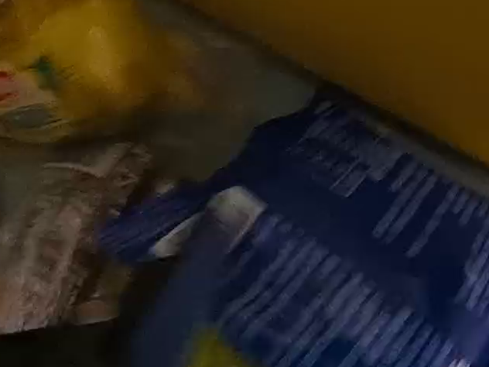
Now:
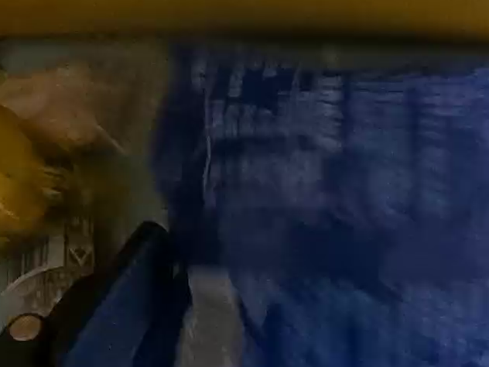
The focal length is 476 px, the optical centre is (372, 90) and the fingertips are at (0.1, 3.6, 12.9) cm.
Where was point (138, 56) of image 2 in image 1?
[237, 57]
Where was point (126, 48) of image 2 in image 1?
[227, 43]
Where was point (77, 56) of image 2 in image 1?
[187, 28]
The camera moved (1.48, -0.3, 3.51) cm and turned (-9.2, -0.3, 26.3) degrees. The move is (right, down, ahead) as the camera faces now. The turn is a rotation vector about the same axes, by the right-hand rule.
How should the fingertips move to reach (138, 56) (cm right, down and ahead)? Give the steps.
Match in image 1: (237, 57)
Lens distortion: too large to triangulate
Depth by eye ≈ 13.6 cm
Right of the camera ≈ -7.4 cm
Down from the camera ≈ -1.1 cm
Offset = (right, down, depth) - fingertips = (-7.4, -1.1, 13.6) - (0.1, 3.6, 12.9) = (-7.5, -4.7, 0.7) cm
Would closing now pinch that exact spot? no
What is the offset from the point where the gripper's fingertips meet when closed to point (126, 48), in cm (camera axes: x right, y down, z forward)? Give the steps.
Match in image 1: (227, 43)
Lens distortion: too large to triangulate
Depth by eye ≈ 13.7 cm
Right of the camera ≈ -7.9 cm
Down from the camera ≈ -1.3 cm
Offset = (right, down, depth) - fingertips = (-7.9, -1.3, 13.7) - (0.1, 3.6, 12.9) = (-8.0, -4.9, 0.8) cm
Would closing now pinch that exact spot? no
